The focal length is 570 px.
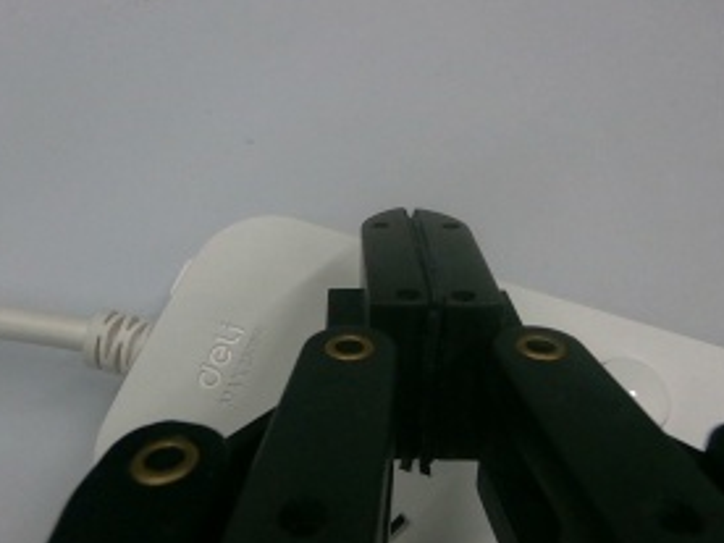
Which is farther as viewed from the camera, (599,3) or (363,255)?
(599,3)

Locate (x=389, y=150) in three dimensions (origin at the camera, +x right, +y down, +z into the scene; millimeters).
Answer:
(8, -37, 175)

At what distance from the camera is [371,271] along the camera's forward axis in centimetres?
8.9

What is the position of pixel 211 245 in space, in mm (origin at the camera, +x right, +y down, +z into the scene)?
(-31, -5, 119)

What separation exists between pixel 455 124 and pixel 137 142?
98 millimetres

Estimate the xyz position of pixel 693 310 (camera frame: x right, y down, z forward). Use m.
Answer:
(0.089, 0.011, 0.150)

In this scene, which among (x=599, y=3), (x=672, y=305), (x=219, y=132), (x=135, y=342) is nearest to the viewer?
(x=135, y=342)

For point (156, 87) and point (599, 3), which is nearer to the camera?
point (156, 87)

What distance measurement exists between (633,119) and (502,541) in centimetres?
15.8

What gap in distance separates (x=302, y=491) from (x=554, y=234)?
0.421ft

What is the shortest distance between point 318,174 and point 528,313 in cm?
8.2

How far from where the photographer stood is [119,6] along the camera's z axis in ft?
0.681

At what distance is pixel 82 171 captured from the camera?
0.167 meters

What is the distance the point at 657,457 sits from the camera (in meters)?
0.055

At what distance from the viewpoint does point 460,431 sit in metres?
0.084

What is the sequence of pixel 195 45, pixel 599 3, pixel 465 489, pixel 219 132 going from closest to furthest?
pixel 465 489, pixel 219 132, pixel 195 45, pixel 599 3

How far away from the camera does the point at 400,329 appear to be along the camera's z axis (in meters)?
0.081

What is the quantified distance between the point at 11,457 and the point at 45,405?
1.3 cm

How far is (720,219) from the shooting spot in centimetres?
16.7

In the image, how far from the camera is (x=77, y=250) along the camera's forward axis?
0.503 ft

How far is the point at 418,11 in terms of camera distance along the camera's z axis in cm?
21.2

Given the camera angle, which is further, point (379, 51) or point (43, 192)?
point (379, 51)

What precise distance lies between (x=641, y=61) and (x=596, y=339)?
0.450ft
